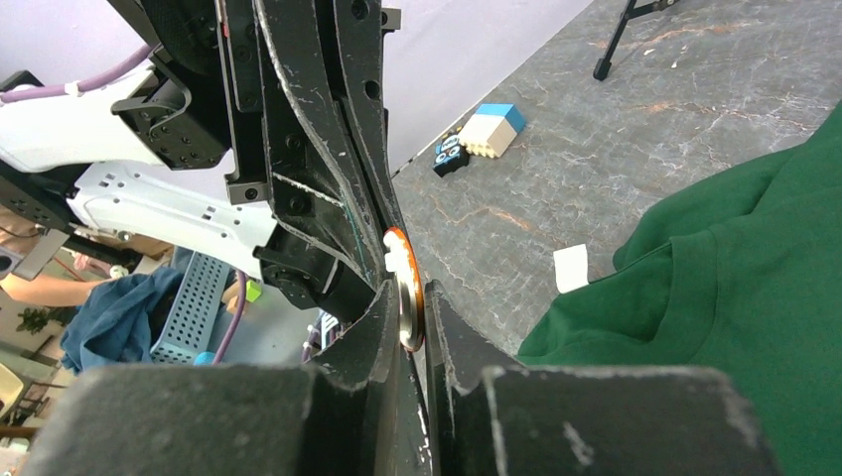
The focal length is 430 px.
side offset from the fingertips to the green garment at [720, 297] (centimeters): right by 17.6
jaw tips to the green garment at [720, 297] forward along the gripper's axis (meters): 0.048
